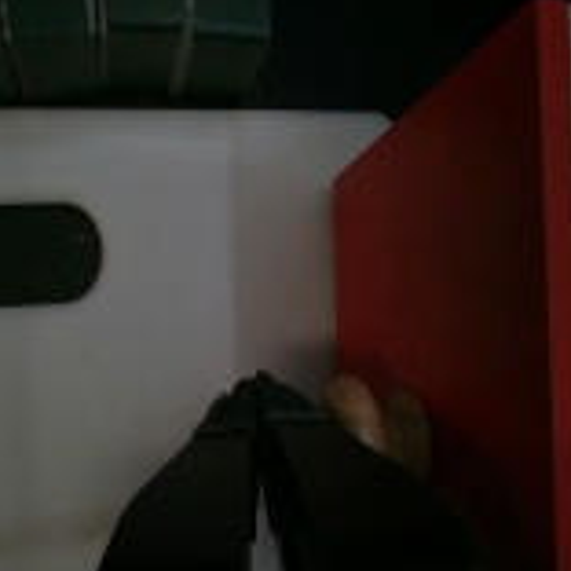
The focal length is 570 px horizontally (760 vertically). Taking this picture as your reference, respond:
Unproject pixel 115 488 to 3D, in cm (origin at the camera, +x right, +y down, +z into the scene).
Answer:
(-5.6, 5.0, 18.2)

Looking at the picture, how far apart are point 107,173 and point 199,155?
0.03m

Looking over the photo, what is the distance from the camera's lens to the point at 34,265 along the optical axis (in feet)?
0.60

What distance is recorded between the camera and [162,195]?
0.20m

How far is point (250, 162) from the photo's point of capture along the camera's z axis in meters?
0.21

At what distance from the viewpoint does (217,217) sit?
0.20 meters

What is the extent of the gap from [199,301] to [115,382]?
35 mm

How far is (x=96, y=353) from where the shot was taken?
186 mm

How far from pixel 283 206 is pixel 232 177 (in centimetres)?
2.0

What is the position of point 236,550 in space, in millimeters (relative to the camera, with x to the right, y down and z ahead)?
(-7, 27, 76)

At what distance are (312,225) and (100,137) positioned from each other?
0.08 m

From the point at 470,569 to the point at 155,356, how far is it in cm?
13.6

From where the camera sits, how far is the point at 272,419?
0.11m

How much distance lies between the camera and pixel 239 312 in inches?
7.94

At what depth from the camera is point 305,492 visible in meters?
0.09

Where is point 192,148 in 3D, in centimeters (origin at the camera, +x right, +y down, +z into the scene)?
(-3.3, -3.6, 20.3)

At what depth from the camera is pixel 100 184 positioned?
193 millimetres
